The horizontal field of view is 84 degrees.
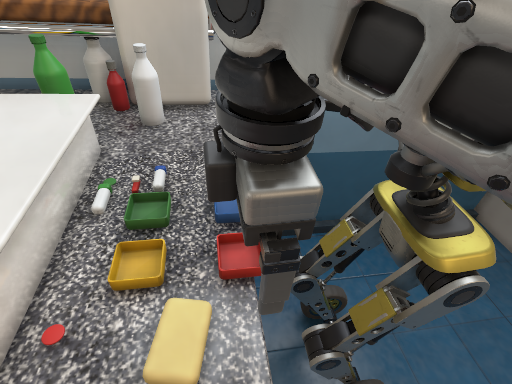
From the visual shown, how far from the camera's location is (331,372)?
2.694 feet

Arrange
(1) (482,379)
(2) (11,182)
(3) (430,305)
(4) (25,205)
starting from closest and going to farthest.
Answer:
1. (4) (25,205)
2. (2) (11,182)
3. (3) (430,305)
4. (1) (482,379)

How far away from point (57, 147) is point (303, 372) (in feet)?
3.834

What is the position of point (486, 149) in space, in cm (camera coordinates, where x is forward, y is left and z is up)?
(9.5, -7.7, 1.4)

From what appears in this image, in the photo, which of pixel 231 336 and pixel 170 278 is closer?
pixel 231 336

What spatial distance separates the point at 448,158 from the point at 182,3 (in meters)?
0.906

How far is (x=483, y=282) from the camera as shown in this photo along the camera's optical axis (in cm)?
57.8

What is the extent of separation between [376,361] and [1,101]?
4.986ft

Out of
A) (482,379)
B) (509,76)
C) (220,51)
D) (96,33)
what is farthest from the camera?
(482,379)

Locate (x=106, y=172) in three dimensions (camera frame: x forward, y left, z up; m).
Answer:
(0.682, 0.358, 0.047)

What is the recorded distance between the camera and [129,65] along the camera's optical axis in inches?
34.44

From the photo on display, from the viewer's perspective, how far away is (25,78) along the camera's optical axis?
99.7 centimetres

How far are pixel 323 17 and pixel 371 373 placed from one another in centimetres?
140.3

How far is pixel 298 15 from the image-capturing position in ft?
0.372

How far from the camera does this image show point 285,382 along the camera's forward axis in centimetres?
112.0

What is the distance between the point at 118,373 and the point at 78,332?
89mm

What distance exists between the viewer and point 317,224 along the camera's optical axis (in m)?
1.711

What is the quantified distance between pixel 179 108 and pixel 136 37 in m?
0.236

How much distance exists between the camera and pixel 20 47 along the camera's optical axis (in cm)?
93.7

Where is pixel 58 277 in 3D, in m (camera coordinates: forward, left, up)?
(0.464, 0.322, -0.139)

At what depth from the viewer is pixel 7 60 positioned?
3.131ft

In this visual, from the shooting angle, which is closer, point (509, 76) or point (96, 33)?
point (509, 76)
